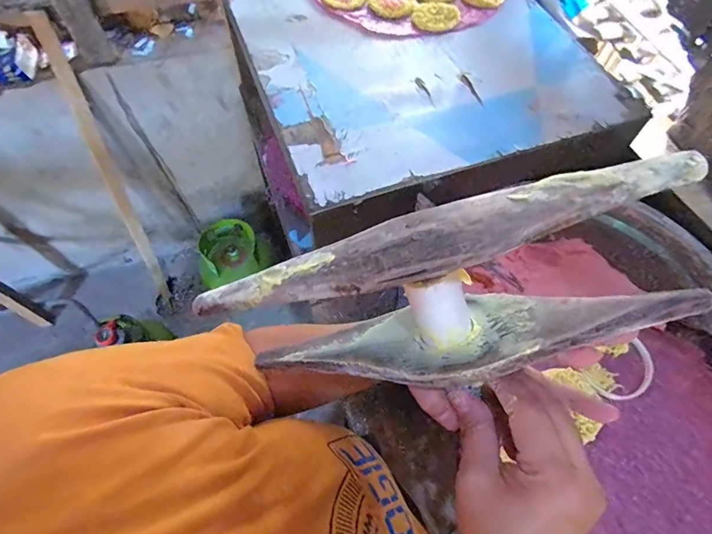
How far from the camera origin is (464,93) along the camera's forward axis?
0.616 metres

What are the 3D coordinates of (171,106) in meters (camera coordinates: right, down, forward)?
(-0.487, -0.424, 1.077)

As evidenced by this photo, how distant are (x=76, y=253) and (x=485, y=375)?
1.629m

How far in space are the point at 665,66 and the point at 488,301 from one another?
3.010ft

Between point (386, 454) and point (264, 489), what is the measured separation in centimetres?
39.6

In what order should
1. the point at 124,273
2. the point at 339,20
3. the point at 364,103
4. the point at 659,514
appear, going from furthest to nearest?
the point at 124,273
the point at 339,20
the point at 364,103
the point at 659,514

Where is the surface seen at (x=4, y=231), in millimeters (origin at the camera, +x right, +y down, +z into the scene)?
(-1093, -110, 1269)

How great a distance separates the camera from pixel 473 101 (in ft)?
1.995

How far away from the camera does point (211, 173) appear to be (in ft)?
4.200

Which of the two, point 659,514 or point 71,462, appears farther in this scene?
point 659,514

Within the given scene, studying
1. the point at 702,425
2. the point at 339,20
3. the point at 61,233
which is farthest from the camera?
the point at 61,233

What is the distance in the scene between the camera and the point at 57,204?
1250mm

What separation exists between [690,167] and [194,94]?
1.129 meters

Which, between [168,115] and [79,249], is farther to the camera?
[79,249]

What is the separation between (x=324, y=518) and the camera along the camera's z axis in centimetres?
25.2

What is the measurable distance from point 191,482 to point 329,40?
2.194ft

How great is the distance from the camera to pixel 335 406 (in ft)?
2.011

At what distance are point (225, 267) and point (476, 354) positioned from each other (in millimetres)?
1286

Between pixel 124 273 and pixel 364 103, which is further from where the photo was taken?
pixel 124 273

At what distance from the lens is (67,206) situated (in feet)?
4.159

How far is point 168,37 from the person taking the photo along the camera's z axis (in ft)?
3.342

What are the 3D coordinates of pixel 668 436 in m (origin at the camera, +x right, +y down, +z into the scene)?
(0.344, 0.187, 0.450)

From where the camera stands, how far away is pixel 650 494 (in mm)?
421
